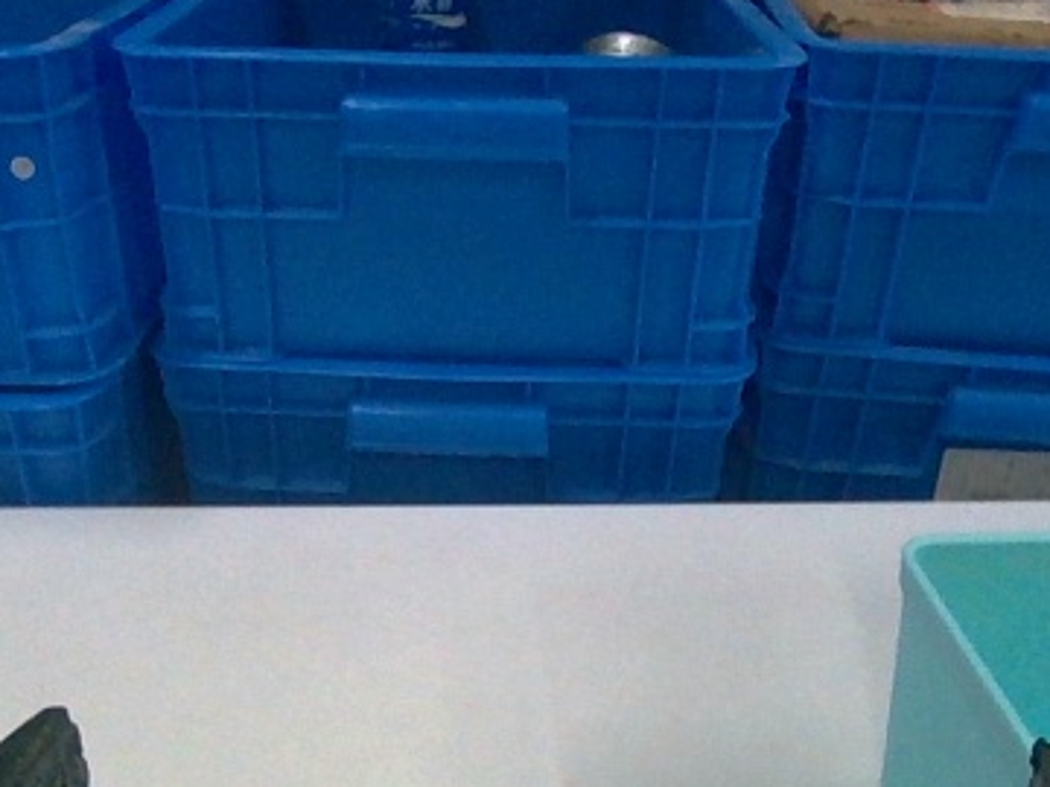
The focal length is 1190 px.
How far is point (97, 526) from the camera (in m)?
0.57
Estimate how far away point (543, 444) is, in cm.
61.2
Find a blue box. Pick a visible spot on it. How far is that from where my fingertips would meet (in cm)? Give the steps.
Where the fingertips would meet: pixel (576, 729), depth ≈ 10.0 cm
Blue box: pixel (514, 202), depth ≈ 56.0 cm
Forward = object depth − fingertip depth = 56.0 − 10.0 = 46.0 cm
Right of the fingertips ≈ 1.1 cm
Down from the fingertips ≈ -14.6 cm
Total distance = √(forward² + right² + down²) = √(46.0² + 1.1² + (-14.6)²) = 48.3 cm
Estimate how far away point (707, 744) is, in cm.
44.8
